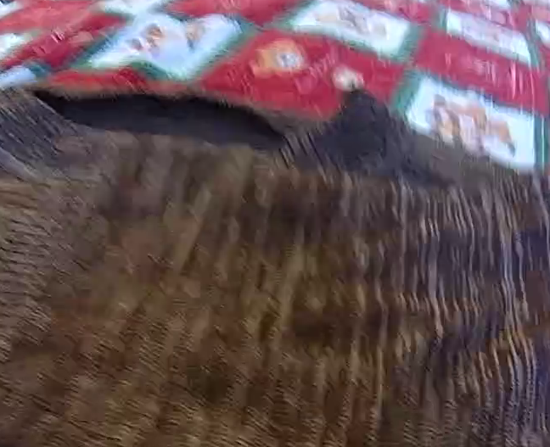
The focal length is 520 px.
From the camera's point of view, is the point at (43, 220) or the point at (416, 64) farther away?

the point at (416, 64)

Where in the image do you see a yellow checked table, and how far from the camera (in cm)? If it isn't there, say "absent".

absent

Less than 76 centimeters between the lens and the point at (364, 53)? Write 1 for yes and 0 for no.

1

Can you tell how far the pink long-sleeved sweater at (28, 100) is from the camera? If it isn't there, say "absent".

absent

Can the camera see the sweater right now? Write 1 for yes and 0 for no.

1

